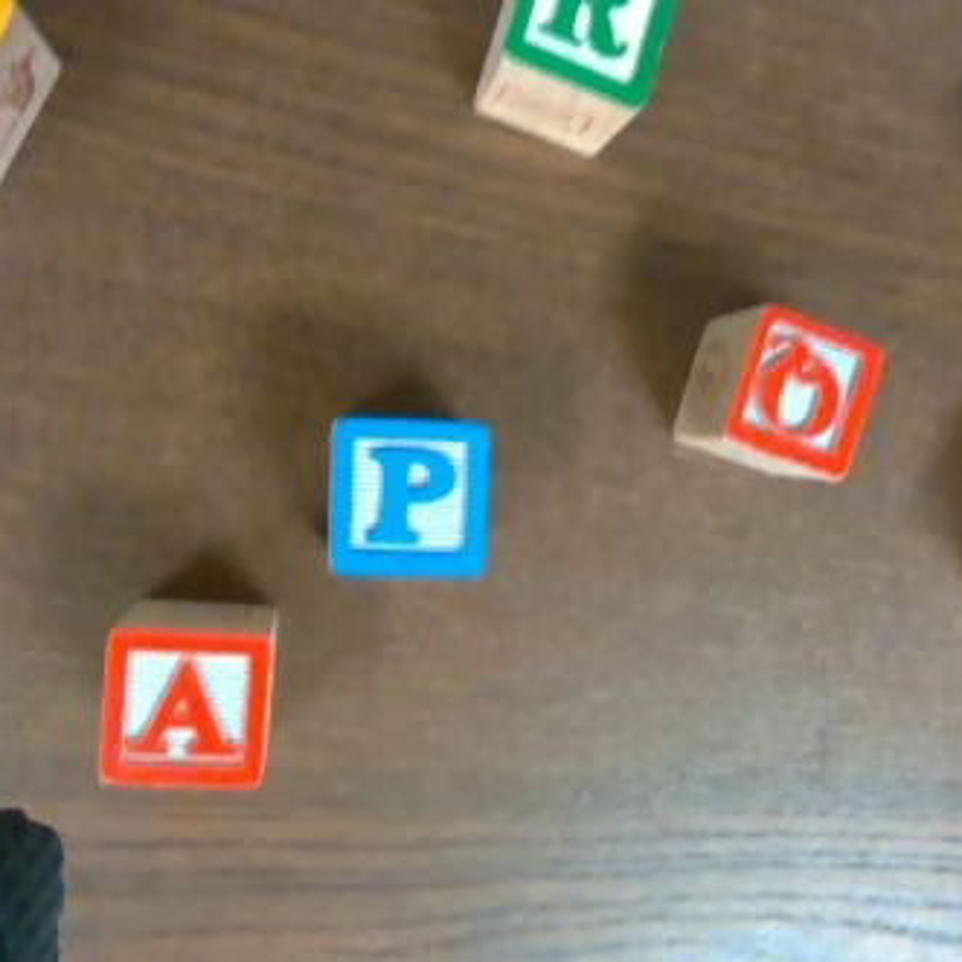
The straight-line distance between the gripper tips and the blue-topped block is 4.0 inches.
